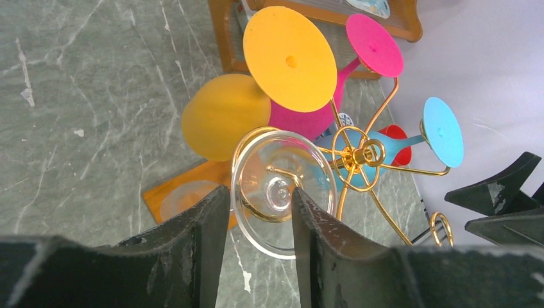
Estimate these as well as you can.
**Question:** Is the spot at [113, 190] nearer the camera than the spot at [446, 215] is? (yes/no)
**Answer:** Yes.

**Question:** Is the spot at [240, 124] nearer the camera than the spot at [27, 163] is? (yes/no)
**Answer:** Yes.

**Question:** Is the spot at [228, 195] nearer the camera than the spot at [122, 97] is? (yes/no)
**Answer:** Yes.

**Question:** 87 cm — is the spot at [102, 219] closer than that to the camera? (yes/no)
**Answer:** Yes.

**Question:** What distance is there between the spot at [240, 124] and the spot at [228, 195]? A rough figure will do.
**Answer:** Looks like 12 cm.

